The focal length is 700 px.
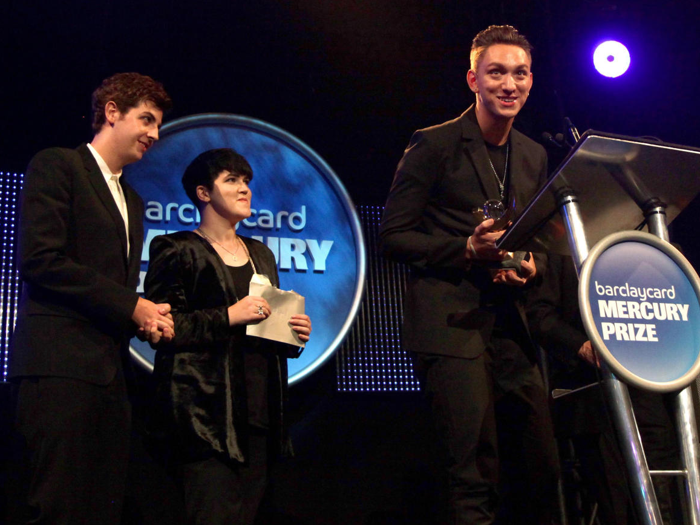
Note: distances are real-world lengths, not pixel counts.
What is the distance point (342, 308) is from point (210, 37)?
1486 millimetres

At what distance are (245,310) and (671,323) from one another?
1210 millimetres

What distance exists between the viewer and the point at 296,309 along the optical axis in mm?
2280

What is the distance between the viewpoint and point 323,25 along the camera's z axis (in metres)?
3.60

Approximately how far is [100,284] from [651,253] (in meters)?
1.41

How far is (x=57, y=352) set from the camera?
1.83 metres

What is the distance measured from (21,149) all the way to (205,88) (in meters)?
0.90

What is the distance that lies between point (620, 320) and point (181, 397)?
1299mm

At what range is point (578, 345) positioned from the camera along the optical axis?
2.52 metres

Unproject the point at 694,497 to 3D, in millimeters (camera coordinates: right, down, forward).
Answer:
(725, 495, 1454)

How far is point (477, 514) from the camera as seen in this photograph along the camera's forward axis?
174cm

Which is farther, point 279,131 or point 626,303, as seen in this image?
point 279,131

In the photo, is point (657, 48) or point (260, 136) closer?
point (260, 136)

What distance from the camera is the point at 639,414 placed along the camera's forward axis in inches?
96.0

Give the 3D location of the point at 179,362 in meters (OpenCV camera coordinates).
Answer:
(-0.53, 0.31, 2.17)

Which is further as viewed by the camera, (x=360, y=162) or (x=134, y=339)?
(x=360, y=162)

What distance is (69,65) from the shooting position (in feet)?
10.6

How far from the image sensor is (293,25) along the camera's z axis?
11.7ft

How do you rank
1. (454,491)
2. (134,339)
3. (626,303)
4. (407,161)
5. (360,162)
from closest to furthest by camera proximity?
(626,303)
(454,491)
(407,161)
(134,339)
(360,162)

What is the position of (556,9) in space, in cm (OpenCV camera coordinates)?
(119, -146, 401)

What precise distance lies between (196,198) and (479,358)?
124cm

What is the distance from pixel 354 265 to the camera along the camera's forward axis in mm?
3469

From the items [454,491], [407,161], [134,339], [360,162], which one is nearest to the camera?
[454,491]
